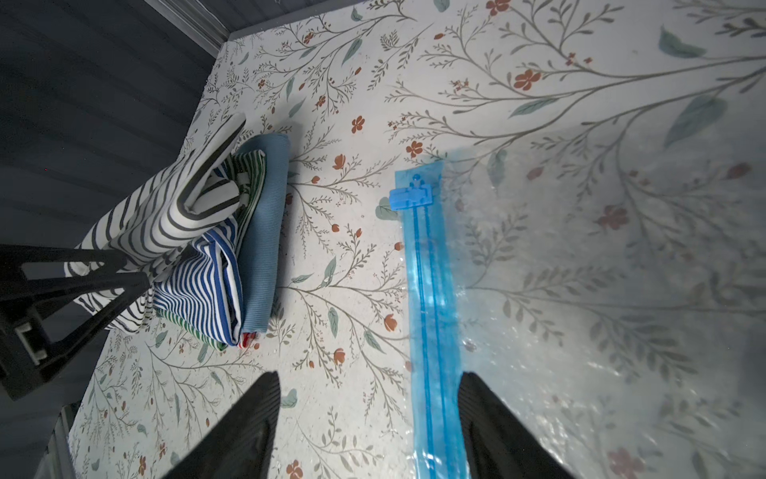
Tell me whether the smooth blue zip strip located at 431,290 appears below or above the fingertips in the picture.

The smooth blue zip strip located at 431,290 appears above the fingertips in the picture.

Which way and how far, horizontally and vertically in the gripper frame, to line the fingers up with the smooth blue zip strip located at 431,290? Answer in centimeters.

Move the gripper 3.8 cm right and 2.3 cm down.

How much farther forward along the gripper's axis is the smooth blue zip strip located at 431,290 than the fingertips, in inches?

That'd be 3.3 in.

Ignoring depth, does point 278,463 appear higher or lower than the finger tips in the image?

Point 278,463 is lower in the image.

